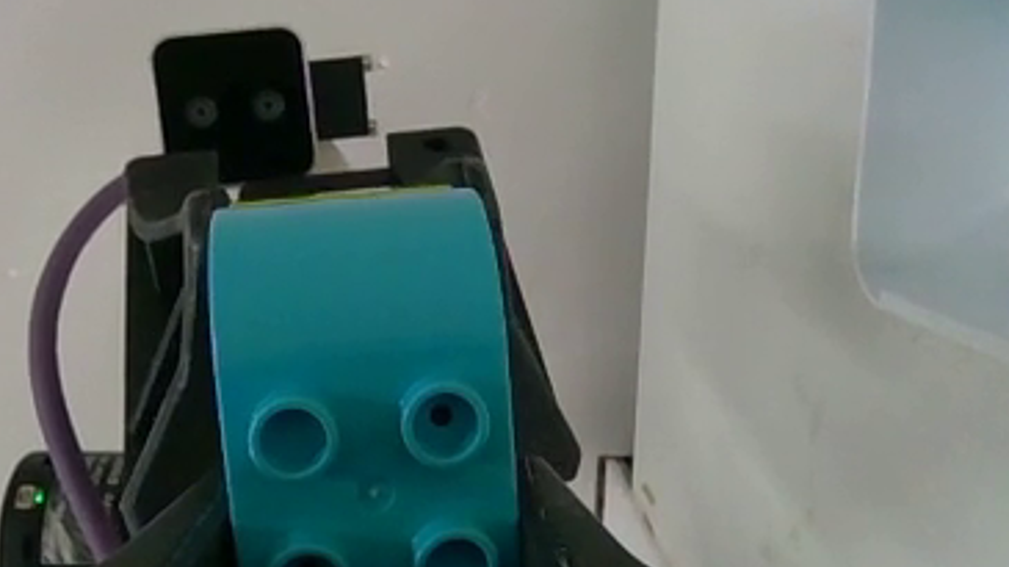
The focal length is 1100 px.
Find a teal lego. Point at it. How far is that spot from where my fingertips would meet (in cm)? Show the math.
Where the fingertips would meet: at (386, 481), depth ≈ 14.9 cm
Teal lego: at (360, 372), depth ≈ 11.7 cm
Ahead = object depth - fingertip depth = 11.7 - 14.9 = -3.2 cm
Right of the fingertips ≈ -0.2 cm
Down from the fingertips ≈ -1.6 cm
Total distance = √(ahead² + right² + down²) = √((-3.2)² + (-0.2)² + (-1.6)²) = 3.6 cm
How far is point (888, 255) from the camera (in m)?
0.266
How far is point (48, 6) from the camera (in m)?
0.676
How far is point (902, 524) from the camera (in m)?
0.337
